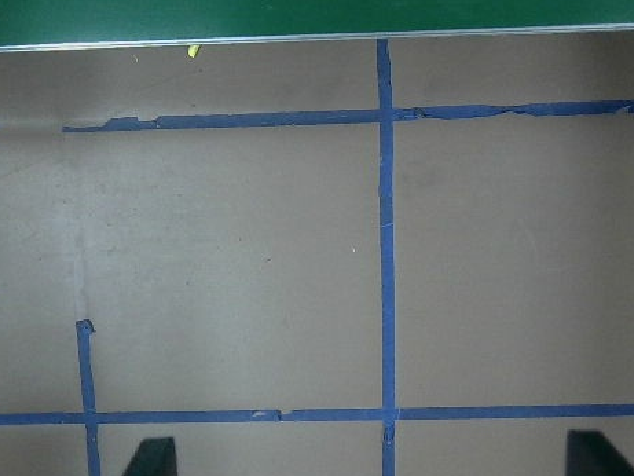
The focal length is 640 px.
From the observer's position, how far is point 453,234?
0.50 metres

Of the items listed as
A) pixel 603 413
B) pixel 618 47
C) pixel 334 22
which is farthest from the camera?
pixel 603 413

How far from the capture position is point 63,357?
526 mm

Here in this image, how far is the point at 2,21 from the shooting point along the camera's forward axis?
1.340 ft

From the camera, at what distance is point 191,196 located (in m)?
0.50

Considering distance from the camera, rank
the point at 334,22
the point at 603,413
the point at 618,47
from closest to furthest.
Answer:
1. the point at 334,22
2. the point at 618,47
3. the point at 603,413

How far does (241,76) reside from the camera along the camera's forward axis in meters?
0.48

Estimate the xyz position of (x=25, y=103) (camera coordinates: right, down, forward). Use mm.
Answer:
(-226, -104, 492)

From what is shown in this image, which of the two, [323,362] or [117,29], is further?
[323,362]

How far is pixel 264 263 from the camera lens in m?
0.51

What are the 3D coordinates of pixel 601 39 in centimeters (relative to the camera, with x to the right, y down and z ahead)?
(21.2, -14.8, 46.8)

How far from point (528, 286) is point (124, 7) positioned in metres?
0.36

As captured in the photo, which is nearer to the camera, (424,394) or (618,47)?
(618,47)

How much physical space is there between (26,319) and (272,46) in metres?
0.30

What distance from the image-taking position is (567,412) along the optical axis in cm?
51.7

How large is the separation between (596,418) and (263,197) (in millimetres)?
322

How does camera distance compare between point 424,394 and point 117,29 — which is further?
point 424,394

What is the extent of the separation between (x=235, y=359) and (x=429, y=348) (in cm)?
15.7

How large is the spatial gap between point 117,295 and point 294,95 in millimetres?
214

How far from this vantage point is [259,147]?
1.611 ft

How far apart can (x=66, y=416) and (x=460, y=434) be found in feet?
1.07

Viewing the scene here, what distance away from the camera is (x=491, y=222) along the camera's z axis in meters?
0.49

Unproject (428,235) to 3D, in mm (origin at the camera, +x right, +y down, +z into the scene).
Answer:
(87, -2, 498)
